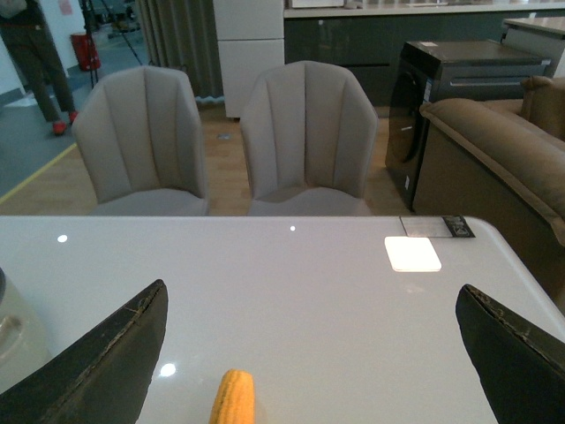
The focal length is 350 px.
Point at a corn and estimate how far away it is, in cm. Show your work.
Pixel: (233, 397)
Endpoints: (215, 396), (254, 396)
Apparent size = 254 − 215 = 39 px
Physical size ≈ 4.2 cm
Depth = focal length × physical size / apparent size = 350 × 4.2 / 39 = 37.7 cm
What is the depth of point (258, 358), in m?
0.477
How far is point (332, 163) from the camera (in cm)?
128.2
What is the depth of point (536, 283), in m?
0.600
